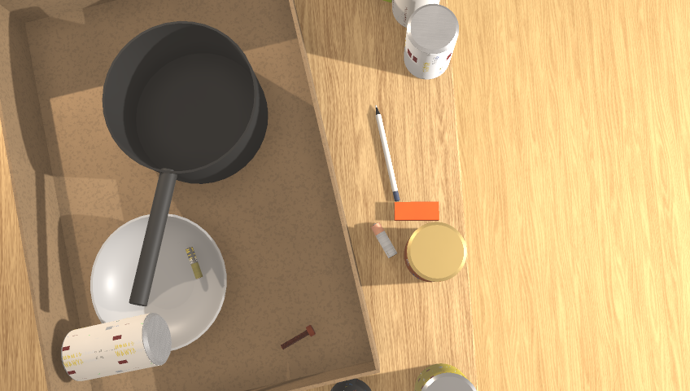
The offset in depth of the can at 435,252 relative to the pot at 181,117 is -14.3 cm.
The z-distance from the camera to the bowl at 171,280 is 98.9 cm.
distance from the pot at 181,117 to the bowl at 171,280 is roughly 23.2 cm
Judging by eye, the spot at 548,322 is 175.3 cm from the camera.
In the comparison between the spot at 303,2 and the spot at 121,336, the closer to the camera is the spot at 121,336.
